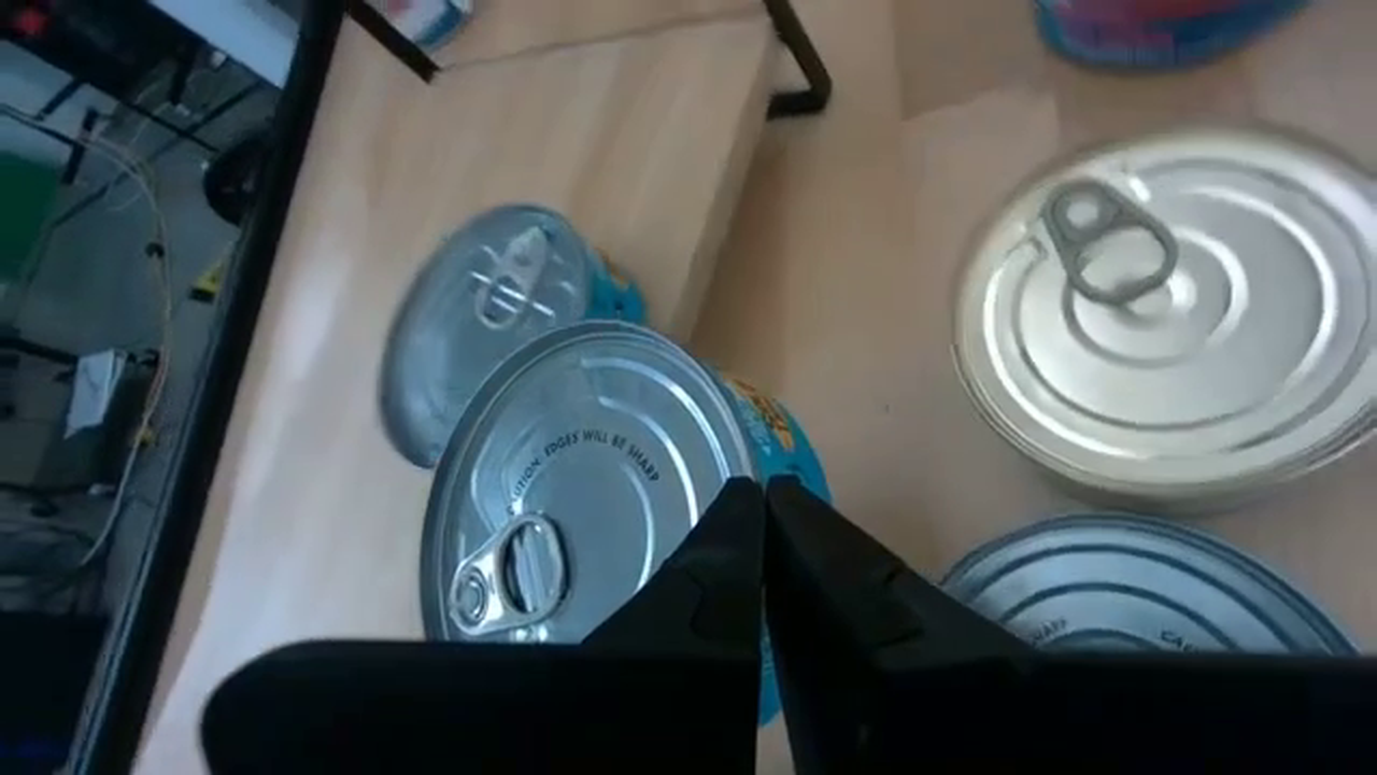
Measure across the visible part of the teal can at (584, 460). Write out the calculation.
Physical size ~ 7.7 cm
Edges: (425, 627), (688, 353)
Size in the image = sqrt((688 - 425)**2 + (627 - 353)**2) = 380 px
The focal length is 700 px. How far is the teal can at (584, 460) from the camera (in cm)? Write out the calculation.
Distance from the camera = focal length * physical size / size in the image = 700 * 7.7 / 380 = 14.2 cm
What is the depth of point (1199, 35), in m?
0.18
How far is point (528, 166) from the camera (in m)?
0.27
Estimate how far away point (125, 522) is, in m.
2.29
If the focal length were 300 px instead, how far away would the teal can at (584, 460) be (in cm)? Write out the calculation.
Distance from the camera = focal length * physical size / size in the image = 300 * 7.7 / 380 = 6.1 cm
